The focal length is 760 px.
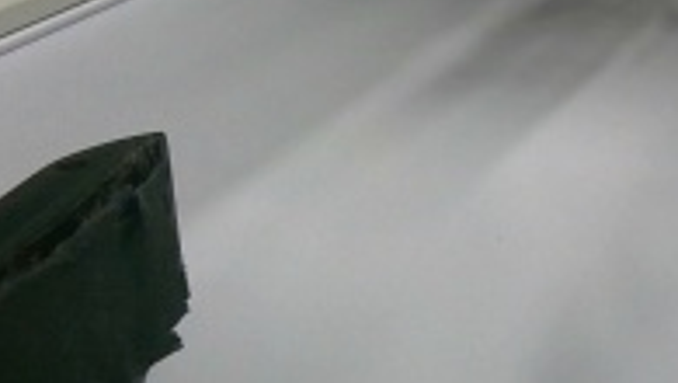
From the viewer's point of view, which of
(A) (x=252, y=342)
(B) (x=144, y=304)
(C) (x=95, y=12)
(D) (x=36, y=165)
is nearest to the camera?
(B) (x=144, y=304)

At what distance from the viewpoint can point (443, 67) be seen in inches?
10.34

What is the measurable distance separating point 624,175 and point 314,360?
0.118 metres

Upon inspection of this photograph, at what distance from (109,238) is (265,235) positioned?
0.125 metres

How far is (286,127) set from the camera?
0.235m

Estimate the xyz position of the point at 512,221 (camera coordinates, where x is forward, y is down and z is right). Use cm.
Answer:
(21.8, 0.9, 5.1)

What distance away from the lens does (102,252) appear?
0.082 meters

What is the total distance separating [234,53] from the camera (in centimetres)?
25.6

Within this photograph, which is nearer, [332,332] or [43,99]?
[332,332]

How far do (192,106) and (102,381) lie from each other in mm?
162

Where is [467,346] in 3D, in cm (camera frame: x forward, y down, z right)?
(18.9, 3.9, 3.3)

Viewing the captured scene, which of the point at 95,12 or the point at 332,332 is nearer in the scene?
the point at 332,332

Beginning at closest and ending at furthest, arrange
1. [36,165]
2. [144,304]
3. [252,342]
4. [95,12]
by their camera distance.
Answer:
1. [144,304]
2. [252,342]
3. [36,165]
4. [95,12]

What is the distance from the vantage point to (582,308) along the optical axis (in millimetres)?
199

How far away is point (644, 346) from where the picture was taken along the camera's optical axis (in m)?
0.192

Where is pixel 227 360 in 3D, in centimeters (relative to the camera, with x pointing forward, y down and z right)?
(18.3, 3.8, -2.4)

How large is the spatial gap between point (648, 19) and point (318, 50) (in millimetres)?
143

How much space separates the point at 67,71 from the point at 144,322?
17.2 centimetres

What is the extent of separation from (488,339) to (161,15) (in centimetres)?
15.6

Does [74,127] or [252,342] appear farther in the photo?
[74,127]

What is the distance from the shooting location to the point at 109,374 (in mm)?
84

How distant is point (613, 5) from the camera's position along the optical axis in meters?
0.302

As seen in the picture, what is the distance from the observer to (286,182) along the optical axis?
0.220 m
